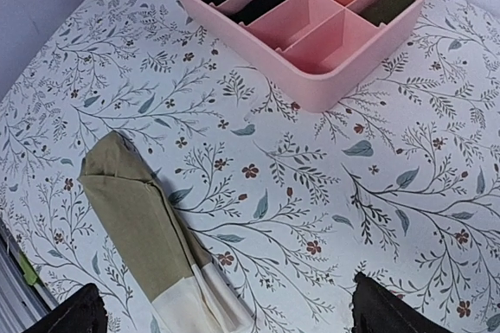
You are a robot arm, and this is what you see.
Give the horizontal offset in the image from the fingertips to the pink divided plastic box near (312, 44). [millimeters]
Answer: Right by 96 millimeters
In gripper-forward terms, how far away is the pink divided plastic box near (312, 44) from the tips? [millimeters]
Answer: 259 millimeters
